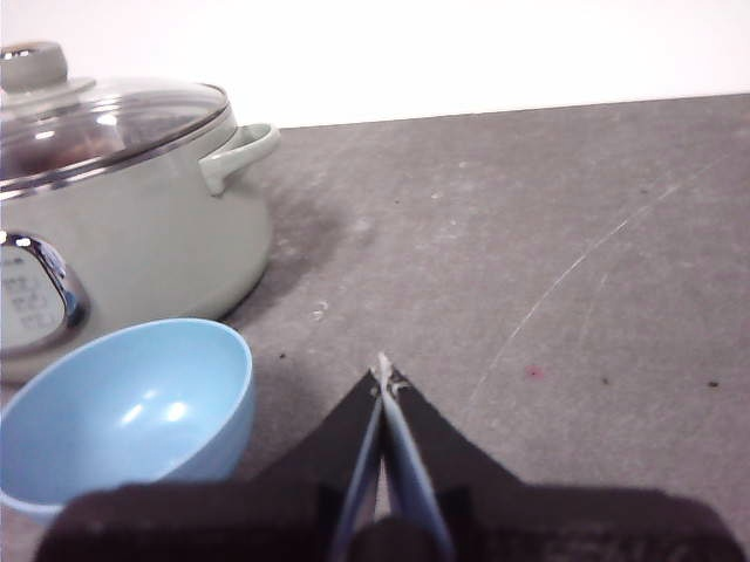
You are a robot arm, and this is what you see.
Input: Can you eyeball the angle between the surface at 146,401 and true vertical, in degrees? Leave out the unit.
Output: 47
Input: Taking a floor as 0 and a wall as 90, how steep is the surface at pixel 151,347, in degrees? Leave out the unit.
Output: 68
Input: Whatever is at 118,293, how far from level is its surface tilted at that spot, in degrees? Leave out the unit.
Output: 89
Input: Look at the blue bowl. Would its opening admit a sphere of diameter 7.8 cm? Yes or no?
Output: yes
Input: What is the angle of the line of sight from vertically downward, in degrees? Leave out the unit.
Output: 58
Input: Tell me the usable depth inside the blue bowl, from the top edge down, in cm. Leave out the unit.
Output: 4.7
